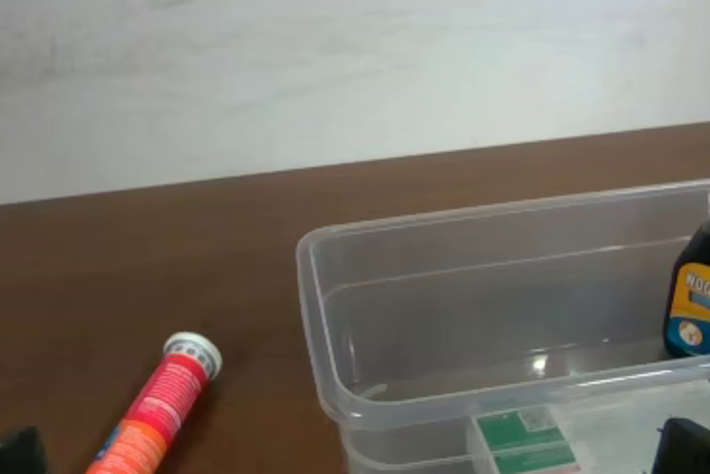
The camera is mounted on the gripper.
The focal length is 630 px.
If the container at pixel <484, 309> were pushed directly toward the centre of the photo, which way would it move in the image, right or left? left
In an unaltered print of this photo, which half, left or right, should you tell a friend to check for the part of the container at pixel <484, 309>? right
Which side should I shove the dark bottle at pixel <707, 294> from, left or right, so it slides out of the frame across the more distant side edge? right
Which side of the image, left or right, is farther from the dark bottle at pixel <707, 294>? left
